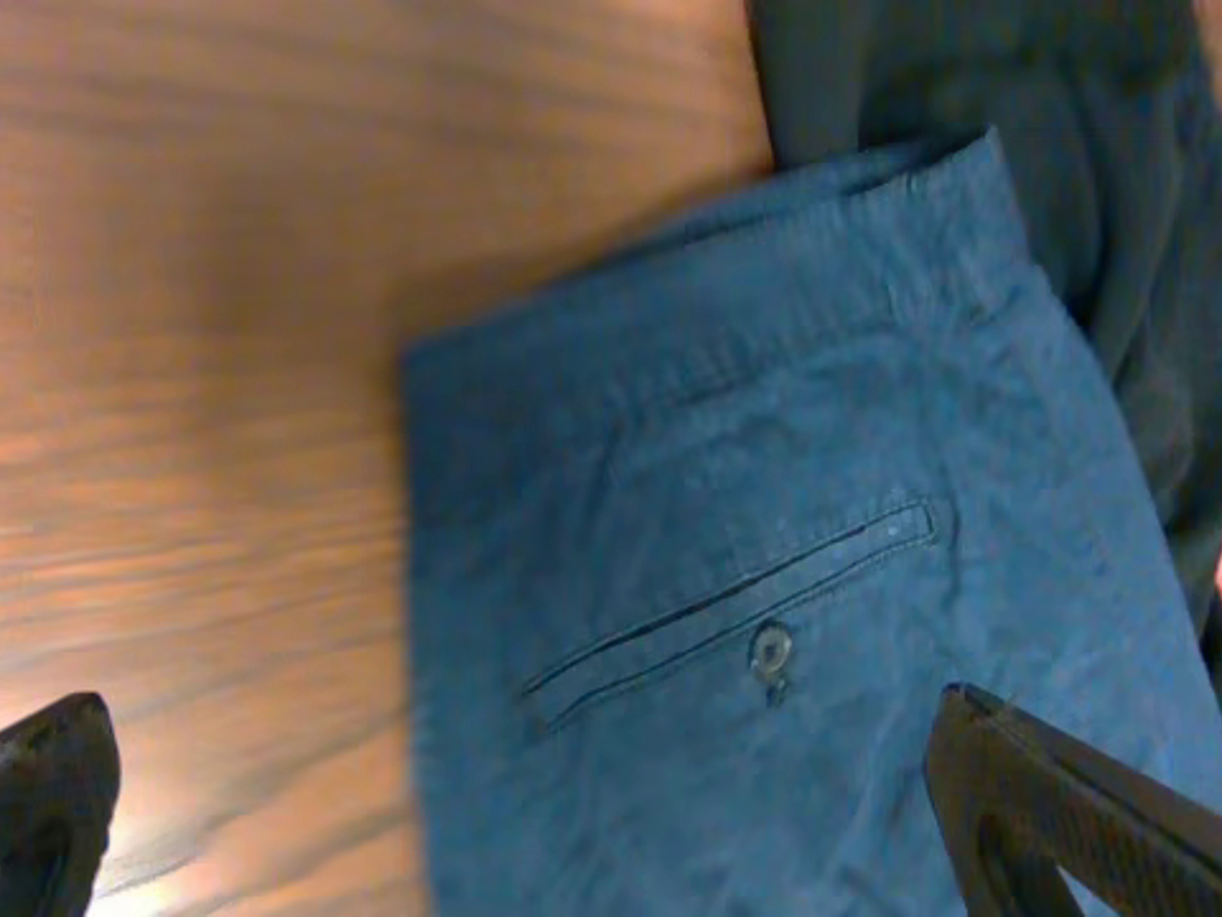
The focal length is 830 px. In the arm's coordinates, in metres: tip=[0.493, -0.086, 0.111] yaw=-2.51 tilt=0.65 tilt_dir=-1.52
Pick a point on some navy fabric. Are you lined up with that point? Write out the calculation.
Navy fabric: at (780, 431)
Spot straight below the gripper: (332, 641)
Gap right in the picture ≈ 0.124 m
Gap up in the picture ≈ 0.056 m
Picture right, in the arm's axes = (cos(yaw), sin(yaw)) = (cos(-2.51), sin(-2.51)) = (-0.807, -0.590)
Picture up, in the arm's axes = (-sin(yaw), cos(yaw)) = (0.590, -0.807)
Move = gap right × picture right + gap up × picture up = 0.124 × (-0.807, -0.590) + 0.056 × (0.590, -0.807) = (-0.067, -0.118) m
Target = tip + move = (0.493, -0.086) + (-0.067, -0.118) = (0.426, -0.204) m
Distance to move = √((-0.067)² + (-0.118)²) = 0.136 m
Lined up (within 0.02 m)? 0.136 ≥ 0.02, so no
